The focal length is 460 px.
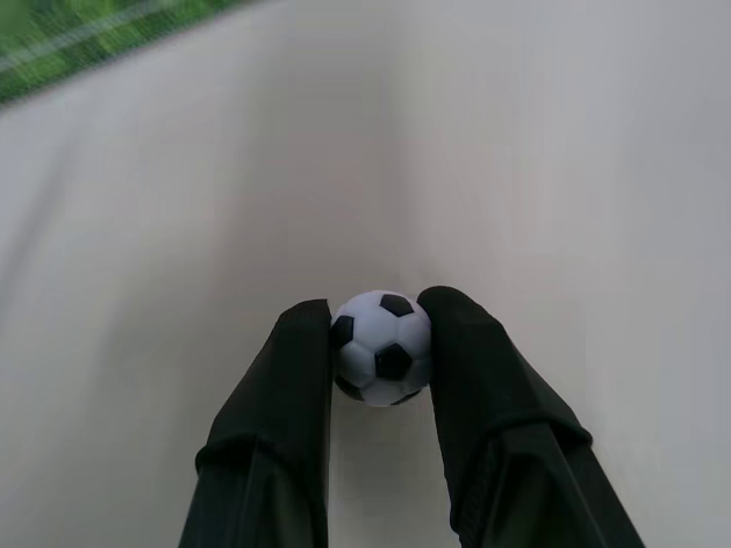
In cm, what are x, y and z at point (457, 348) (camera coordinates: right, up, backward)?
(1.5, -1.2, -7.6)

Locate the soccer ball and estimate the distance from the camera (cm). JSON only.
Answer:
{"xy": [382, 346], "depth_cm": 8.4}

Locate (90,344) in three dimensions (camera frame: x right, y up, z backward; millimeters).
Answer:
(-67, -17, -110)

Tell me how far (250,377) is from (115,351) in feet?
0.195

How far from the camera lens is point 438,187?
131 mm

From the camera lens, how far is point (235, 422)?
0.062 meters

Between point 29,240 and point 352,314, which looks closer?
point 352,314

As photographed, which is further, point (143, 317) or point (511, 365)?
point (143, 317)

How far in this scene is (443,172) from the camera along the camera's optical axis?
5.24 inches

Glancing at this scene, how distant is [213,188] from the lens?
13.0cm

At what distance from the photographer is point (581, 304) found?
115 mm

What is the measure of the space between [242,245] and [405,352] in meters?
0.060

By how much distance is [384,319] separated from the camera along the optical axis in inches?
3.37

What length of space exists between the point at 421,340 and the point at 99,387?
77 millimetres

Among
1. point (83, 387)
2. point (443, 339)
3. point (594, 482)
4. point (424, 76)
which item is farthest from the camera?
point (424, 76)

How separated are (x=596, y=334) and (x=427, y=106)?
83mm

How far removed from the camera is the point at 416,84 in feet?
0.485

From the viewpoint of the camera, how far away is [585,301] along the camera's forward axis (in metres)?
0.116
